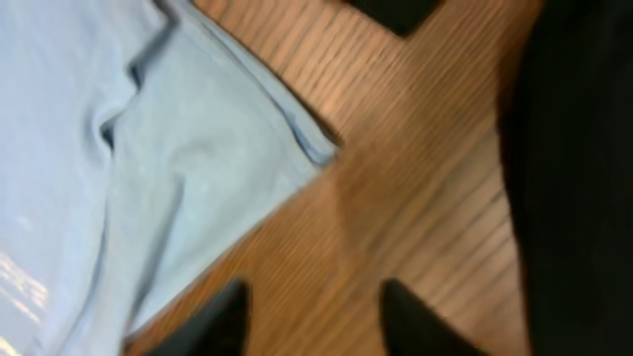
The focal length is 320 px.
Q: Distance of the spot at (479, 291) from the lens? Reply in plain English.
A: The image puts the spot at (479, 291) at a depth of 171 millimeters.
Q: Which of these is closer to the viewer: the spot at (610, 19) or the spot at (164, 82)? Reply in plain English.
A: The spot at (610, 19) and the spot at (164, 82) differ in depth, and the closer of them is the spot at (610, 19).
Q: If I'm looking through this camera, how far away is the spot at (413, 254)? Reply in plain English.
A: The camera is separated from the spot at (413, 254) by 173 millimeters.
Q: distance camera the spot at (504, 112)
Reply in plain English.
A: The spot at (504, 112) appears at a camera distance of 142 millimeters.
Q: Which of these two is further from the camera: the spot at (119, 155), the spot at (418, 125)? Reply in plain English.
A: Ranking the spot at (119, 155) and the spot at (418, 125) by depth, the farther comes out as the spot at (119, 155).
